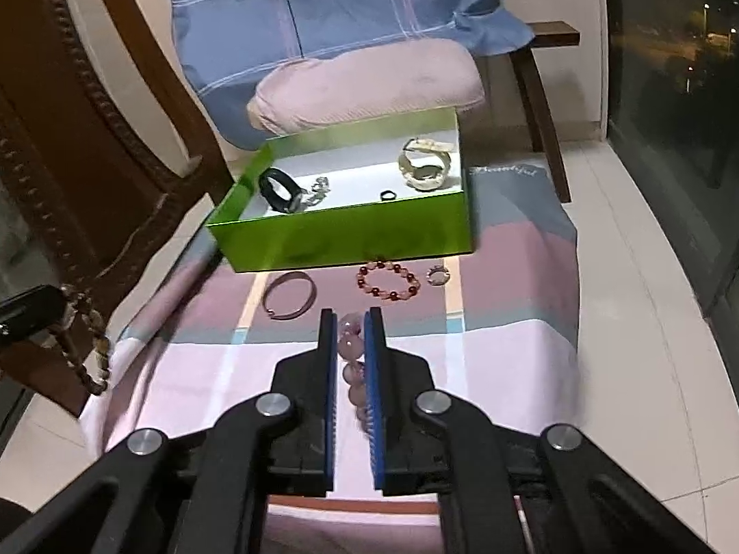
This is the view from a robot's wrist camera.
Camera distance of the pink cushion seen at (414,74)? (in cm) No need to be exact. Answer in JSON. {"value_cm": 66}
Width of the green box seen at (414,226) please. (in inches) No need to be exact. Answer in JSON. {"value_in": 12}
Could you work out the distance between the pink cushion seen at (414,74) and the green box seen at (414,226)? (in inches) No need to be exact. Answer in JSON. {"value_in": 14}
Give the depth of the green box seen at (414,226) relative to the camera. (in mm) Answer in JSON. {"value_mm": 396}
